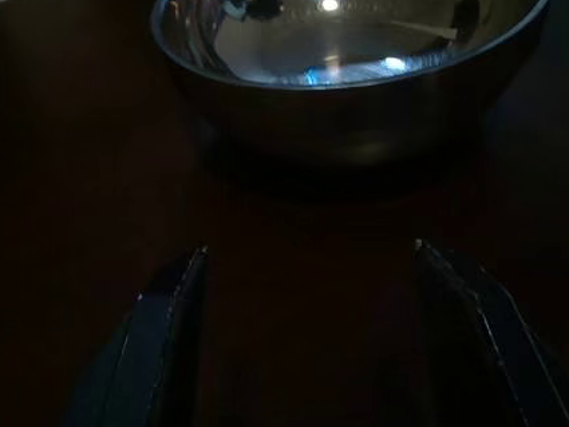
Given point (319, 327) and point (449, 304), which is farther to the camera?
point (319, 327)

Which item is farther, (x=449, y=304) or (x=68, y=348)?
(x=68, y=348)

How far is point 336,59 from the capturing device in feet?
0.93

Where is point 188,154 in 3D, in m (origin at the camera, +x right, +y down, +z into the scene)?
(-0.048, -0.030, 0.270)

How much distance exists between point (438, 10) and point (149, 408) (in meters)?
0.25

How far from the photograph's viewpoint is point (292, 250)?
0.716ft

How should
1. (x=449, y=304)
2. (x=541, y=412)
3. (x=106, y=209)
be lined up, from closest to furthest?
(x=541, y=412) < (x=449, y=304) < (x=106, y=209)

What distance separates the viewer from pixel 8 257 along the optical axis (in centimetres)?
24.1

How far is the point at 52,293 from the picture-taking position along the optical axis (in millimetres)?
222

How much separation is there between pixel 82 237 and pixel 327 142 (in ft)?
0.39

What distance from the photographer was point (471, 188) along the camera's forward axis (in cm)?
22.6

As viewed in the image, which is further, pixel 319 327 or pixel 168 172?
pixel 168 172

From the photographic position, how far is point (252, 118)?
199 mm

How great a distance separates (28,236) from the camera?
248mm

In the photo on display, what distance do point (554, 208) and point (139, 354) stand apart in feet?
0.61

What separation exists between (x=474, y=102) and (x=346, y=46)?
0.10m

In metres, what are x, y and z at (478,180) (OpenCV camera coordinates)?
(0.080, -0.014, 0.228)

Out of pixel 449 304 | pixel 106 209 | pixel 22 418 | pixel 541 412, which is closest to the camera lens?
pixel 541 412

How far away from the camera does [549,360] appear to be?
0.251 feet

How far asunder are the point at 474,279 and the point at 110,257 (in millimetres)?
175

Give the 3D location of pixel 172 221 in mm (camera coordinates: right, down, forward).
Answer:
(-50, 3, 240)

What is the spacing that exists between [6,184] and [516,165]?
0.802 ft

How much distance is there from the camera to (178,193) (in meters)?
0.25
